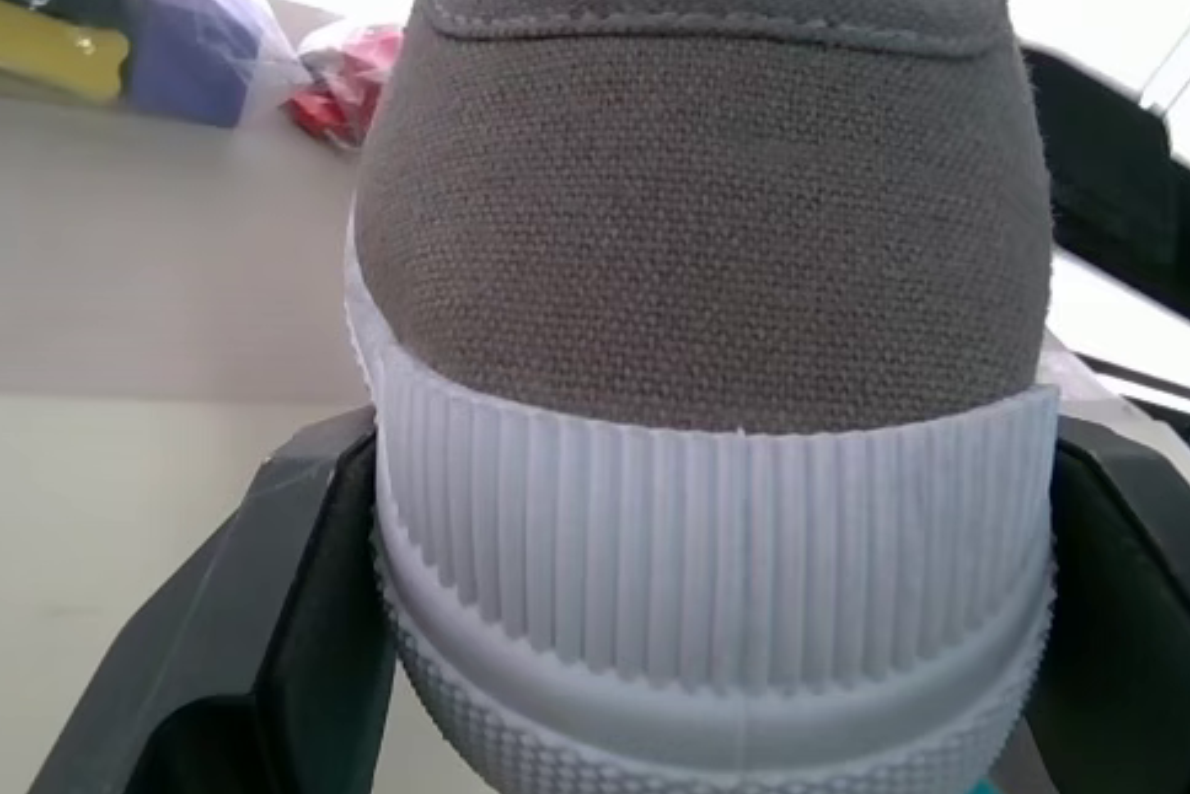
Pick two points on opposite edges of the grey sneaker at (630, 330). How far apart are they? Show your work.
Actual size ≈ 5.2 cm
Edges: (355, 330), (1041, 330)
Apparent size = 1041 − 355 = 686 px
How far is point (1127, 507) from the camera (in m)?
0.07
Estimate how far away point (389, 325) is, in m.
0.07
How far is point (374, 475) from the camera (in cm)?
8.4
